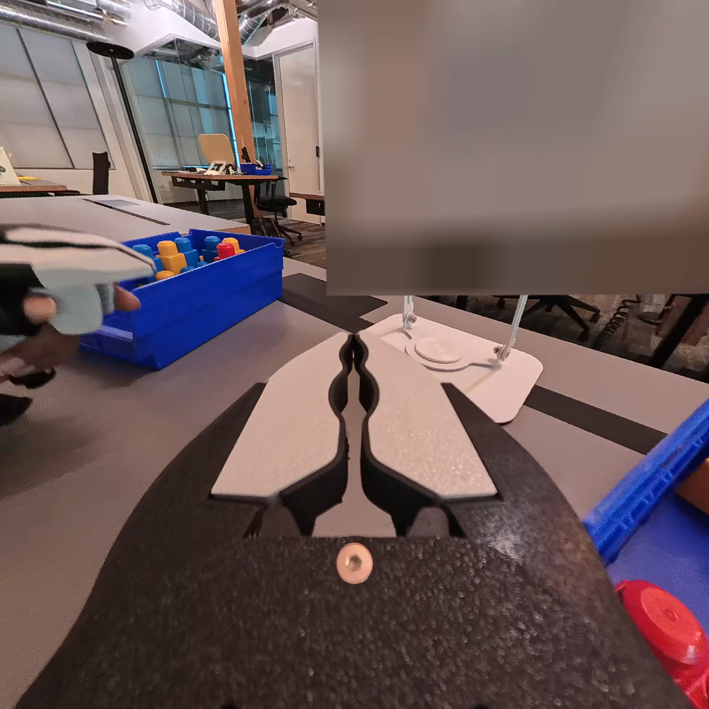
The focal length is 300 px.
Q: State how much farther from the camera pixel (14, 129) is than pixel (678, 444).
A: 445.0 centimeters.
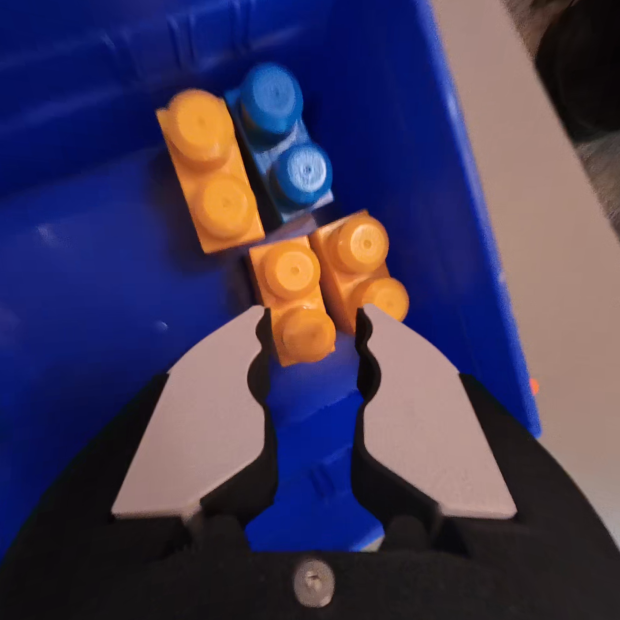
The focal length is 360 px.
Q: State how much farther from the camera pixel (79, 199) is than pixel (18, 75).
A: 6.8 centimeters.
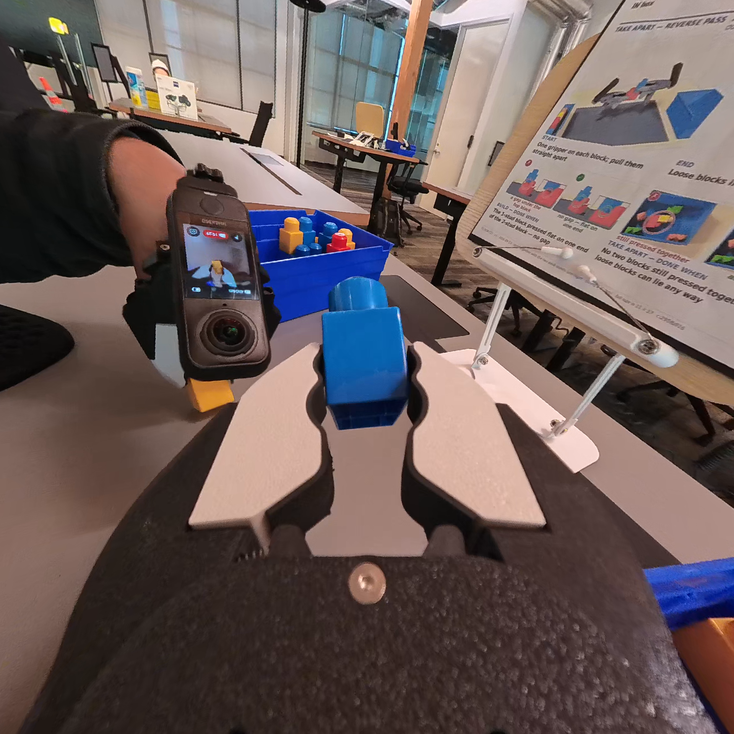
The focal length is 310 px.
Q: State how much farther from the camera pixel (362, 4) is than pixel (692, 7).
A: 464.9 centimeters.
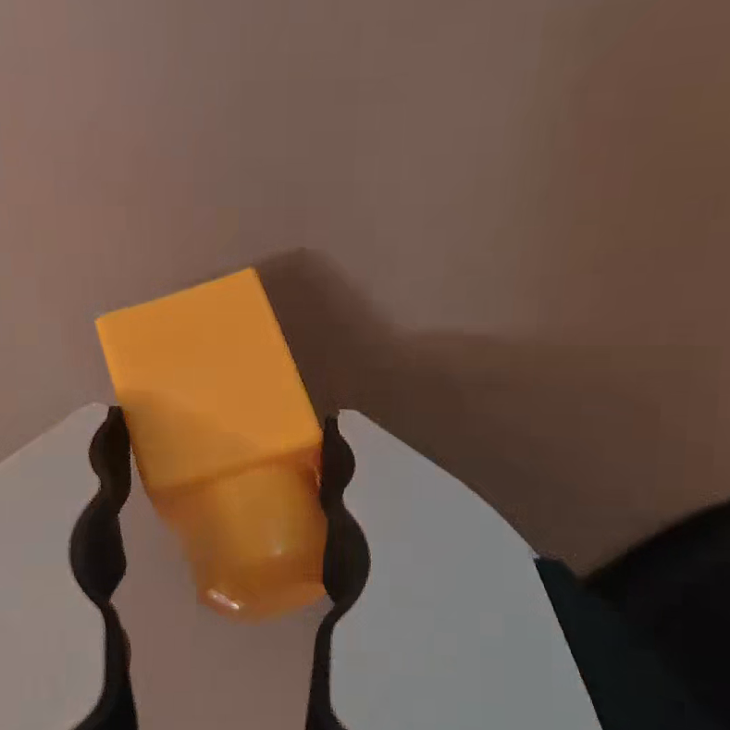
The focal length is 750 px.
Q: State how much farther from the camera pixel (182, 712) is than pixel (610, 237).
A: 4.7 centimeters.
